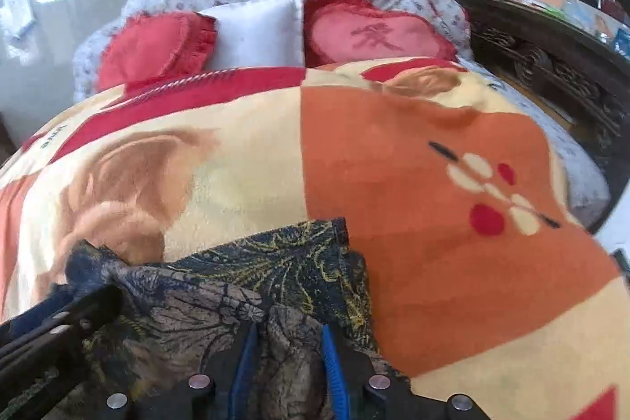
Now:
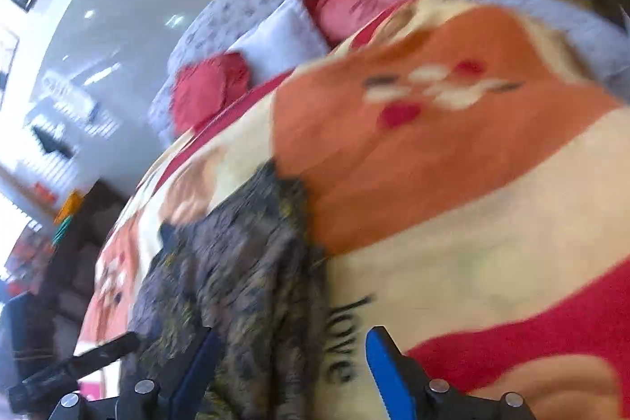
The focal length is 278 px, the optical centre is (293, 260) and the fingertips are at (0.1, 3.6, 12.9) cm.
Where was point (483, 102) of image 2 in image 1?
[542, 235]
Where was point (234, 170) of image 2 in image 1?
[230, 188]
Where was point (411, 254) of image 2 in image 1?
[472, 381]
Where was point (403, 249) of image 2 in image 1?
[465, 375]
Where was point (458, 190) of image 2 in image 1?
[515, 323]
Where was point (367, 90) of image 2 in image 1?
[436, 159]
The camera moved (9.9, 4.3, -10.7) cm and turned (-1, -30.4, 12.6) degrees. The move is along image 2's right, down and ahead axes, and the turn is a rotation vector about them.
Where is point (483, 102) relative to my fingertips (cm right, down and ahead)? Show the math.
Match in image 1: (542, 235)
Lens distortion: too large to triangulate
Depth by eye ≈ 13.9 cm
Right of the camera ≈ 13.6 cm
Down from the camera ≈ -11.3 cm
From the fingertips = (right, down, depth) - fingertips = (13.6, -11.3, 13.9) - (0.1, 3.6, 12.9) = (13.5, -14.9, 1.0) cm
If I closed now, would that point be between the fingertips? no
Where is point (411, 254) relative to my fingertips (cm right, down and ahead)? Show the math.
Match in image 1: (472, 381)
Lens distortion: too large to triangulate
Depth by eye ≈ 15.2 cm
Right of the camera ≈ 6.9 cm
Down from the camera ≈ -0.3 cm
From the fingertips = (right, down, depth) - fingertips = (6.9, -0.3, 15.2) - (0.1, 3.6, 12.9) = (6.8, -3.9, 2.3) cm
If I closed now, would that point be between the fingertips? no
